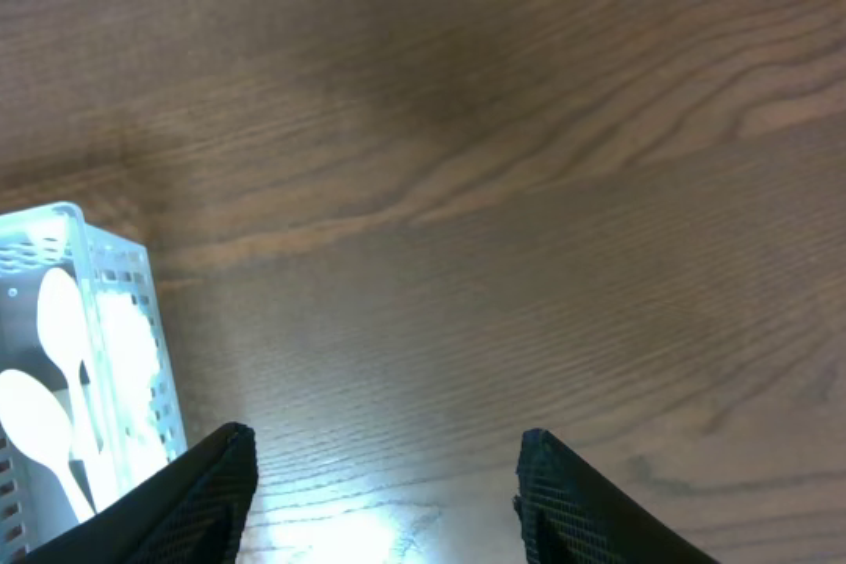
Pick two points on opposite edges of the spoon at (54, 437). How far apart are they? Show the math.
Real size: about 3.0 cm
Edge pixels: (30, 456), (72, 425)
Size in pixels = sqrt((72 - 30)^2 + (456 - 425)^2) = 52 px
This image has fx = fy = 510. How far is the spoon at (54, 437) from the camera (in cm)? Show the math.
Distance = focal length * real size / size in pixels = 510 * 3.0 / 52 = 29.4 cm
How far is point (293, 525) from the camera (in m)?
0.322
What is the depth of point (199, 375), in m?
0.326
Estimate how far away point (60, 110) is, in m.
0.332
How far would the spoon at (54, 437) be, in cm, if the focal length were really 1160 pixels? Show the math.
Distance = focal length * real size / size in pixels = 1160 * 3.0 / 52 = 66.9 cm
